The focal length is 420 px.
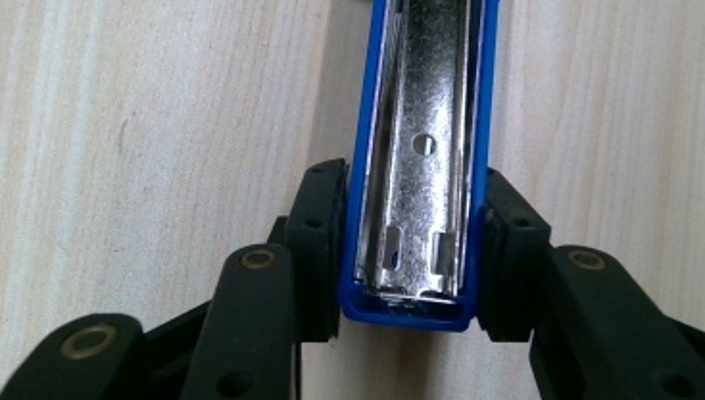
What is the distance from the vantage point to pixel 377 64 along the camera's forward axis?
0.085m

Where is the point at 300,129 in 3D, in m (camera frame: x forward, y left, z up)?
(0.114, 0.014, 0.019)

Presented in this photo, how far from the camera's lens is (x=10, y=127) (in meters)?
0.112

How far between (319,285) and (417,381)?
5.2 centimetres

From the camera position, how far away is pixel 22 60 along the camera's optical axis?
0.113 metres

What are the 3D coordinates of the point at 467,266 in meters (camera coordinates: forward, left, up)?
(0.079, -0.022, -0.013)

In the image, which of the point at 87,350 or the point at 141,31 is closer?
the point at 87,350

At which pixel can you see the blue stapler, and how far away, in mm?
[423,147], 84 mm

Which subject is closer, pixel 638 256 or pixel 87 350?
pixel 87 350

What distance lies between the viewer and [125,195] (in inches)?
4.38

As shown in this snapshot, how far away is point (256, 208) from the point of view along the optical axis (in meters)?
0.112

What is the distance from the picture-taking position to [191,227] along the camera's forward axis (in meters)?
0.111

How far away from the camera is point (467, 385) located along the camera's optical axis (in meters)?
0.109

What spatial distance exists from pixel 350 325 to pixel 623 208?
0.272ft

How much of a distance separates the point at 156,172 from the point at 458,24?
83 millimetres

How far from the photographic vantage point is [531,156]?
0.376 feet

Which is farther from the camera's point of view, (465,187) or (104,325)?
(465,187)

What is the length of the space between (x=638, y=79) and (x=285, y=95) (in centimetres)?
10.3
